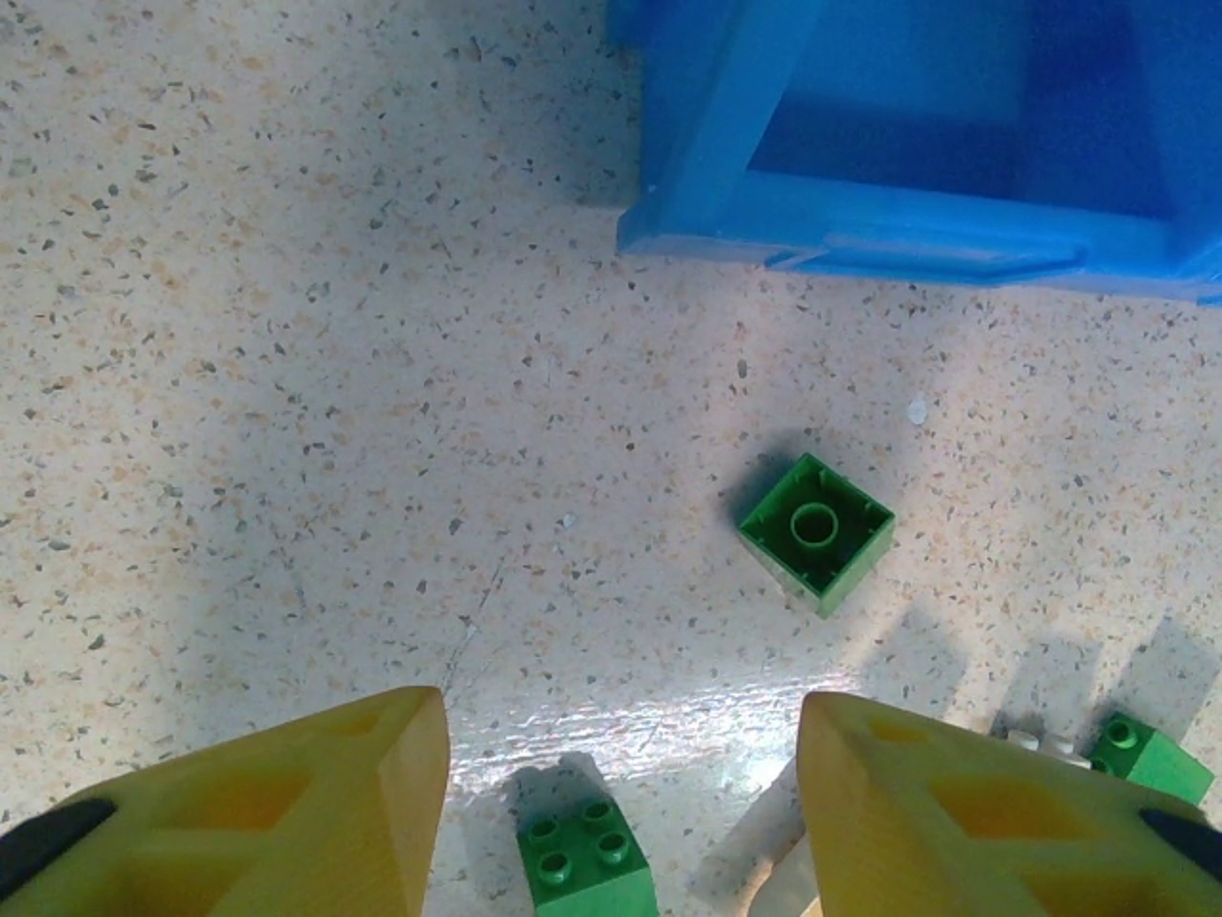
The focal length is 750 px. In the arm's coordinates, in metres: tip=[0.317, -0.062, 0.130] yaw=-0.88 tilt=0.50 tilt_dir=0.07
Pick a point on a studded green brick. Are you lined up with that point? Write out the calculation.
Studded green brick: pixel (585, 864)
Spot straight below the gripper: (495, 550)
Error right in the image ≈ 0.020 m
Error up in the image ≈ -0.083 m
Image right, in the arm's axes = (cos(yaw), sin(yaw)) = (cos(-0.88), sin(-0.88)) = (0.637, -0.771)
Image up, in the arm's axes = (-sin(yaw), cos(yaw)) = (0.771, 0.637)
Move = error right * image right + error up * image up = 0.020 * (0.637, -0.771) + (-0.083) * (0.771, 0.637) = (-0.051, -0.068) m
Target = tip + move = (0.317, -0.062) + (-0.051, -0.068) = (0.266, -0.130) m
Distance to move = sqrt((-0.051)^2 + (-0.068)^2) = 0.085 m
Lined up (within 0.02 m)? 0.085 >= 0.02, so no
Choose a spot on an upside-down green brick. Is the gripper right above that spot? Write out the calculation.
Upside-down green brick: pixel (818, 530)
Spot straight below the gripper: (495, 550)
Error right in the image ≈ 0.090 m
Error up in the image ≈ 0.004 m
Image right, in the arm's axes = (cos(yaw), sin(yaw)) = (cos(-0.88), sin(-0.88)) = (0.637, -0.771)
Image up, in the arm's axes = (-sin(yaw), cos(yaw)) = (0.771, 0.637)
Move = error right * image right + error up * image up = 0.090 * (0.637, -0.771) + 0.004 * (0.771, 0.637) = (0.060, -0.067) m
Target = tip + move = (0.317, -0.062) + (0.060, -0.067) = (0.377, -0.129) m
Distance to move = sqrt(0.060^2 + (-0.067)^2) = 0.090 m
Lined up (within 0.02 m)? 0.090 >= 0.02, so no
